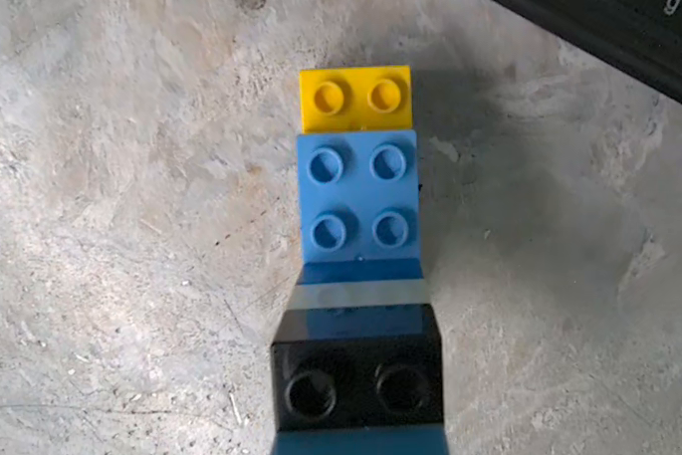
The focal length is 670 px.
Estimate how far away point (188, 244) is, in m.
0.237
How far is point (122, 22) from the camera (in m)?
0.221
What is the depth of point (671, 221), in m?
0.242
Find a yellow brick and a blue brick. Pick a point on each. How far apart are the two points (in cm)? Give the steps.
Yellow brick: pixel (351, 98), depth ≈ 18.0 cm
Blue brick: pixel (357, 185), depth ≈ 17.2 cm
Offset across the image ≈ 2.2 cm
Depth offset = 18.0 - 17.2 = 0.8 cm
Distance = sqrt(offset across the image^2 + depth offset^2) = sqrt(2.2^2 + 0.8^2) = 2.3 cm
